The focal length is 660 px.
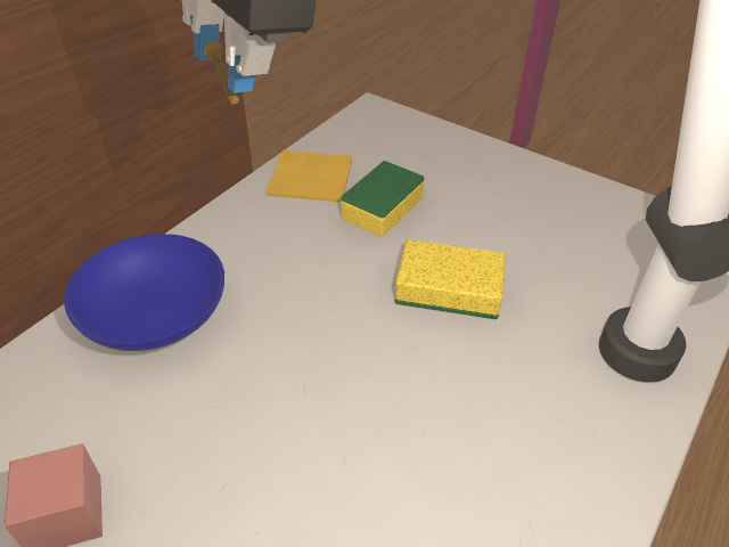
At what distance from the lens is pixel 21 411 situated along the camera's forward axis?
627 mm

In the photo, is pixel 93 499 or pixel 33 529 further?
pixel 93 499

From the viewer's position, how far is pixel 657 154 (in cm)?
203.1

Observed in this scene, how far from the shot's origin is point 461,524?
55.1 cm

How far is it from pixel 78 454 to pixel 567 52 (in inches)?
96.29

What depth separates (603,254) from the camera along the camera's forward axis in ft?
2.613

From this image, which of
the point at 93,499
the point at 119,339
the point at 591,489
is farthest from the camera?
the point at 119,339

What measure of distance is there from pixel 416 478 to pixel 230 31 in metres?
0.397

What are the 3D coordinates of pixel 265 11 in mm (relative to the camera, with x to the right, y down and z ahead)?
(-53, -140, 351)

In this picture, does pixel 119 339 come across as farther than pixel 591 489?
Yes

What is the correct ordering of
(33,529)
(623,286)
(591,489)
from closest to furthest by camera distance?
1. (33,529)
2. (591,489)
3. (623,286)

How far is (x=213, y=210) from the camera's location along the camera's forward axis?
850mm

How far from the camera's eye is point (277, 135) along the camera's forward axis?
2086 millimetres

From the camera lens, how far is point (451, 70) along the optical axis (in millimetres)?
2414

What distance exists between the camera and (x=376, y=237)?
815 mm

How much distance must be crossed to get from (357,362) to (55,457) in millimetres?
287

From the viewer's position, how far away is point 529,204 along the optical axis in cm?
86.6

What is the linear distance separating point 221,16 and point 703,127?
0.349 meters

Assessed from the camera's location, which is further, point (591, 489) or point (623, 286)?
point (623, 286)

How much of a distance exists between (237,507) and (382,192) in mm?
420

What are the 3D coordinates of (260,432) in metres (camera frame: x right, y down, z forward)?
(-0.097, 0.148, 0.613)

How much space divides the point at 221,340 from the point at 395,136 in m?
0.445

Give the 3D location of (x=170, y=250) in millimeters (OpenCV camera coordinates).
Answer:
(-223, -27, 753)
